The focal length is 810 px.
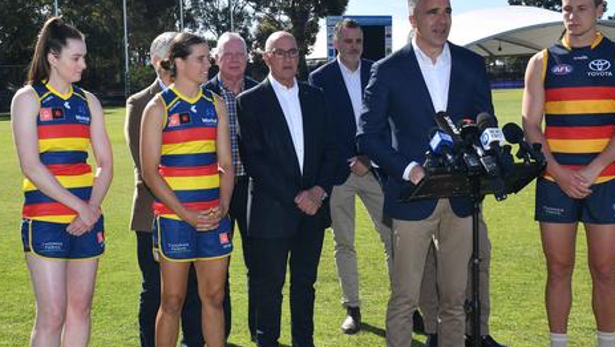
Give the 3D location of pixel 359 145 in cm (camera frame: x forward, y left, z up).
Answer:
(461, -29, 16)

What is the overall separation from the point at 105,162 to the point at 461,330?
7.26 feet

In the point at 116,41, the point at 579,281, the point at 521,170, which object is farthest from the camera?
the point at 116,41

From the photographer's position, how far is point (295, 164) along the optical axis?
518 centimetres

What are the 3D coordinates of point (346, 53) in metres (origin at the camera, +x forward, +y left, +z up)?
(6.31, -0.30, 0.93)

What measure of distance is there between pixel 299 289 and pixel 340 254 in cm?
99

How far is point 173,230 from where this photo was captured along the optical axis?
4516 millimetres

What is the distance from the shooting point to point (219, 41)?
5373mm

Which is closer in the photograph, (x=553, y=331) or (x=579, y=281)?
(x=553, y=331)

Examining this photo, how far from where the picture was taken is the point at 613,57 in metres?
4.75

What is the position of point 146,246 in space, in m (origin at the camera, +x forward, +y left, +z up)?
(5.29, 1.06, -0.48)

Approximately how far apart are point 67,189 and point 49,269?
16.7 inches

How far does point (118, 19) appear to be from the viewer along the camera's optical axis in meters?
68.9

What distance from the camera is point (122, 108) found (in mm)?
52049

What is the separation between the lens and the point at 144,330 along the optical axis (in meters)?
5.27

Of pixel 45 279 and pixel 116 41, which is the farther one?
pixel 116 41

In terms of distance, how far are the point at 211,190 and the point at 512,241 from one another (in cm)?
538

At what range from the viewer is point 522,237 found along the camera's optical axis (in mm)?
9347

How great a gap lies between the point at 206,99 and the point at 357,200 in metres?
8.44

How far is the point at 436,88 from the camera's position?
4513 millimetres

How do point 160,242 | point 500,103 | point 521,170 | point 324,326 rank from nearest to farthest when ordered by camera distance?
1. point 521,170
2. point 160,242
3. point 324,326
4. point 500,103

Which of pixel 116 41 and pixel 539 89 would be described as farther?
pixel 116 41

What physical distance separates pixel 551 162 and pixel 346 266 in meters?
2.09
